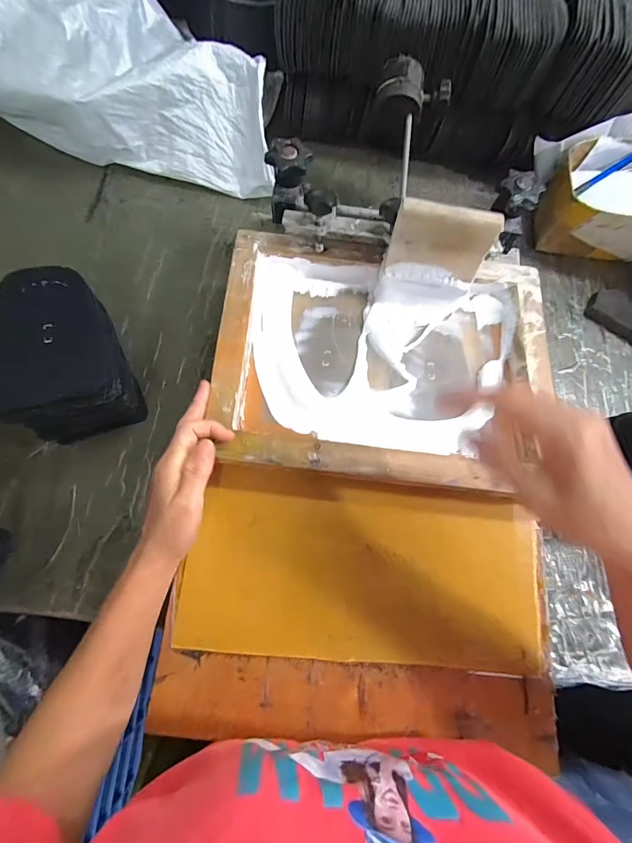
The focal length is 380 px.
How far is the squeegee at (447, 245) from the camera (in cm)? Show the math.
Edge pixels: (394, 224), (496, 242)
Actual size ≈ 10.9 cm
Size in pixels = √((496 - 394)² + (242 - 224)²) = 104 px
Depth = focal length × actual size / size in pixels = 380 × 10.9 / 104 = 39.8 cm
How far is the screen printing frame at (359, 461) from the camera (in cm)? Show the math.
Edge pixels: (215, 344), (552, 386)
Actual size ≈ 36.5 cm
Size in pixels = √((552 - 215)² + (386 - 344)²) = 340 px
Depth = focal length × actual size / size in pixels = 380 × 36.5 / 340 = 40.8 cm
